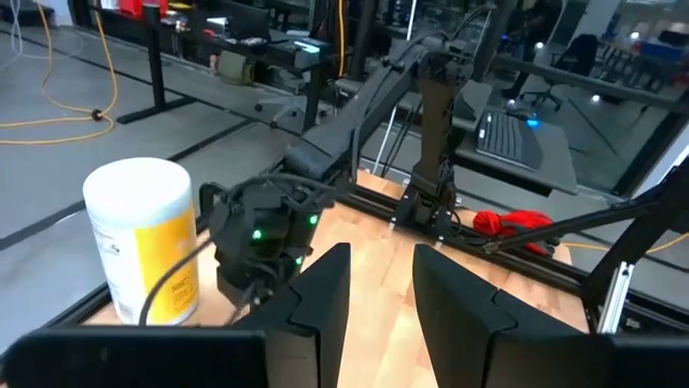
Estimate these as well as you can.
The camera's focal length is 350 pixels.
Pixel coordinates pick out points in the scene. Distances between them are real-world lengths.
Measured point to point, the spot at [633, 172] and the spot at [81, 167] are 437.8 centimeters apart.
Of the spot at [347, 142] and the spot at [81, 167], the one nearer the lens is the spot at [347, 142].
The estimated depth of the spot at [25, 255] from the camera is 156.9 centimeters.
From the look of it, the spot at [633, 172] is 312.9 centimeters from the camera.
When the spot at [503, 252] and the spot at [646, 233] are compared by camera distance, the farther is the spot at [503, 252].
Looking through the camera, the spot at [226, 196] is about 37.3 centimeters away.
